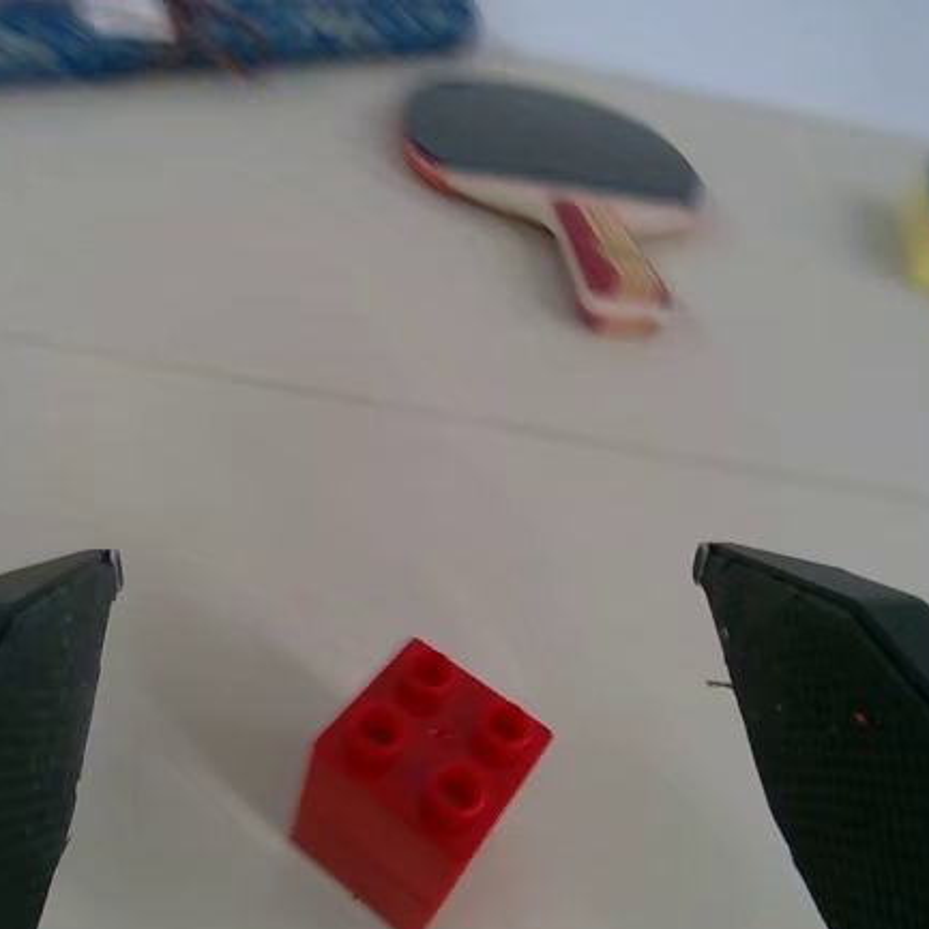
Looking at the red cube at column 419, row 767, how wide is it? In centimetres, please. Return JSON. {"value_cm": 3.0}
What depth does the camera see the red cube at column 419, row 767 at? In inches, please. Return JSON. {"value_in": 5.3}
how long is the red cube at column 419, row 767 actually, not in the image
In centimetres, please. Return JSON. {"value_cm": 4.3}
